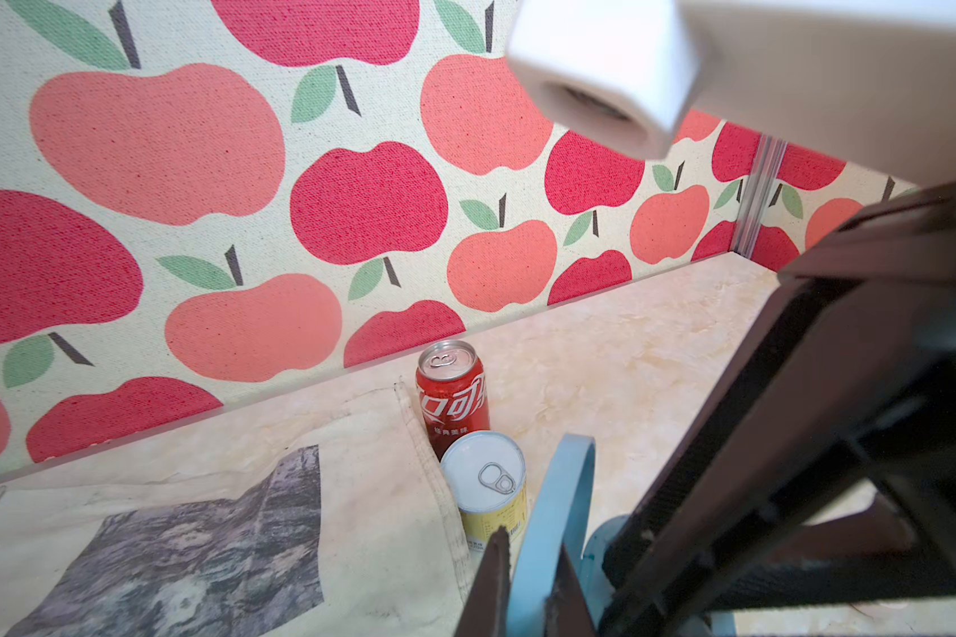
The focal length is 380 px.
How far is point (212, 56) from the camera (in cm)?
35.5
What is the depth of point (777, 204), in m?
0.740
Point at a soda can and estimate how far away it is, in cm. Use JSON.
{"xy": [450, 385], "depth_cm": 33.5}
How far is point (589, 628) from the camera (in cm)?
6.4
